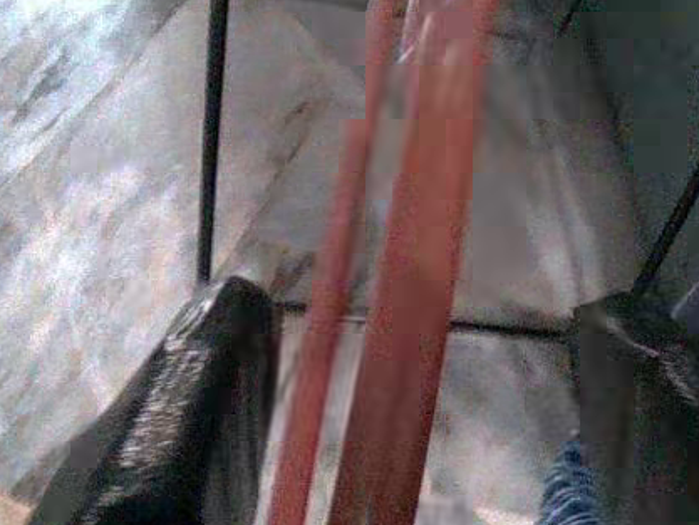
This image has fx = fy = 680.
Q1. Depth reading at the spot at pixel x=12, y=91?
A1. 96.2 centimetres

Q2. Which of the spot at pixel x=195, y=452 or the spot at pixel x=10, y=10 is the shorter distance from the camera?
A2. The spot at pixel x=195, y=452

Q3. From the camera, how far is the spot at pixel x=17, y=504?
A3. 68.0 centimetres

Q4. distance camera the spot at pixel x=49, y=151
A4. 91.9 centimetres

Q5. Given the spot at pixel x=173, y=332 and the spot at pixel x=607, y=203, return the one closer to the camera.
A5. The spot at pixel x=173, y=332

